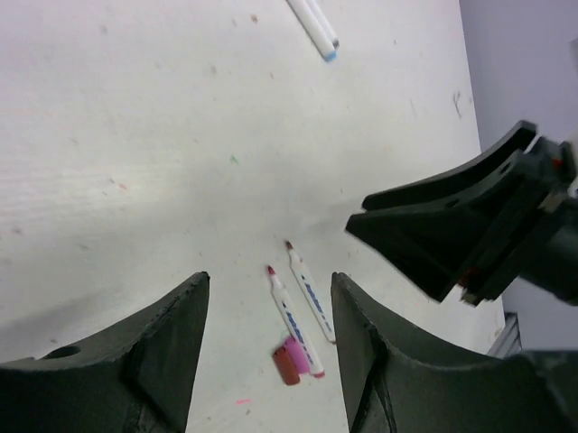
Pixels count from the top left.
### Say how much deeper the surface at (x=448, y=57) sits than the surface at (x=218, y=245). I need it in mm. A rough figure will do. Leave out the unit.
337

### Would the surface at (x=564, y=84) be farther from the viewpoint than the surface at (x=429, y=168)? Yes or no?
yes

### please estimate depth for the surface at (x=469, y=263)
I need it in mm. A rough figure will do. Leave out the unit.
207

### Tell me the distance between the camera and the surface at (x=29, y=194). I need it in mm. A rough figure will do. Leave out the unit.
176

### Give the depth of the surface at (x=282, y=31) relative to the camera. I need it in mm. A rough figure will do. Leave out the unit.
313

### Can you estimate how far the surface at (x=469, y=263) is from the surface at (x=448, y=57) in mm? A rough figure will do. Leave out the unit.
509

